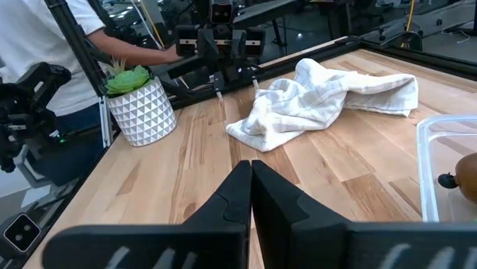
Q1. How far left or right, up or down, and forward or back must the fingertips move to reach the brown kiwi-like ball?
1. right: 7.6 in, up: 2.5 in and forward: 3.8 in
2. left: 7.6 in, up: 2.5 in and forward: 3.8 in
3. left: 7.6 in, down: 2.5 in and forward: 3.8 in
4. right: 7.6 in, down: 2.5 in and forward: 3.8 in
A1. 4

